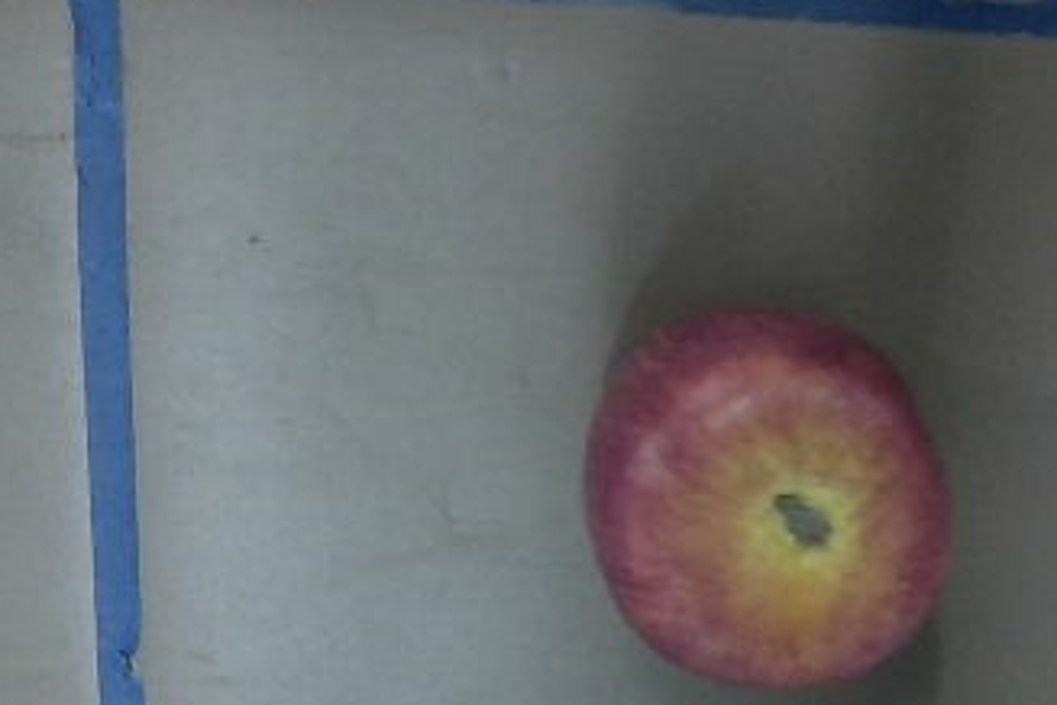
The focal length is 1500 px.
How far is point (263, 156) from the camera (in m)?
0.315
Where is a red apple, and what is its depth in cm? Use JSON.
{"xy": [764, 489], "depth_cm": 27.9}
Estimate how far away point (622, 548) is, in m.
0.283
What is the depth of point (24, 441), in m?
0.326
